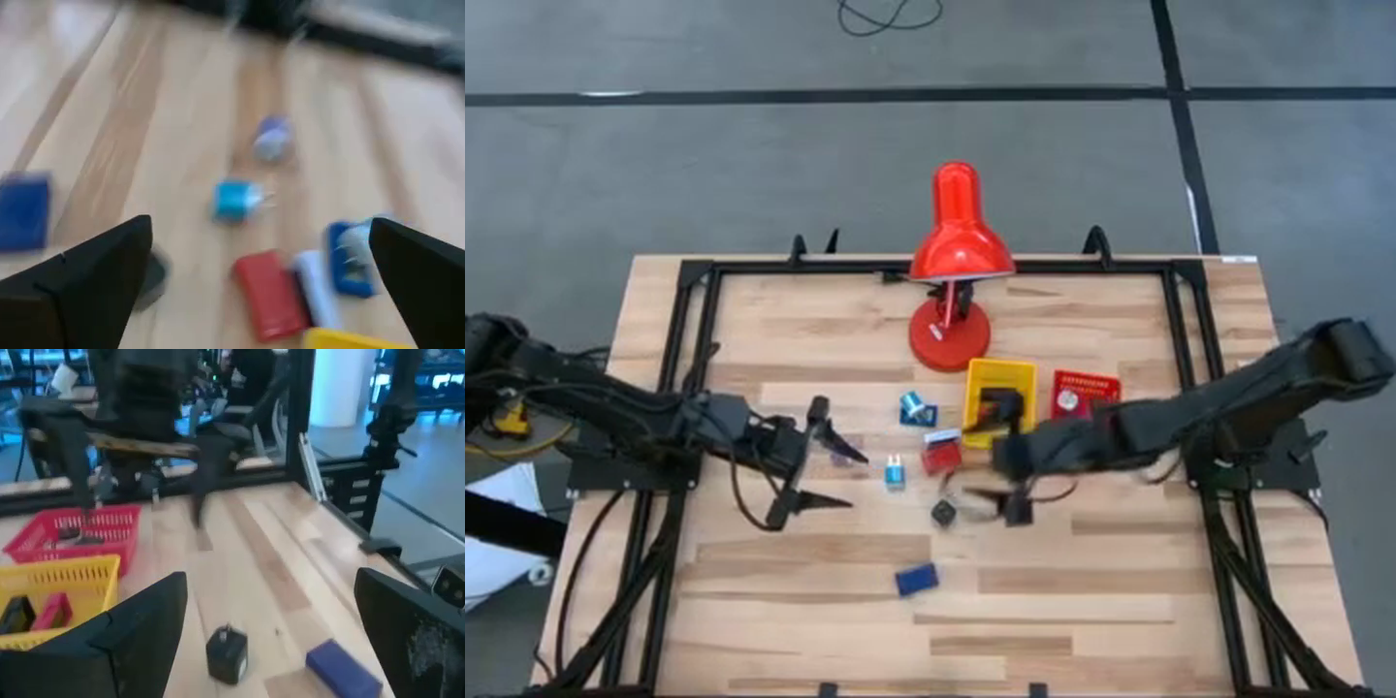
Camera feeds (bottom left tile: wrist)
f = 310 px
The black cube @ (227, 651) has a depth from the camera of 277 mm.
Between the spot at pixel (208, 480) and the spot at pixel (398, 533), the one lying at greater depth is the spot at pixel (398, 533).
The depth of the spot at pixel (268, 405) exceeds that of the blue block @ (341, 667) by 337 mm.
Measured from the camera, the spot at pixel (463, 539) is 1948 mm away.
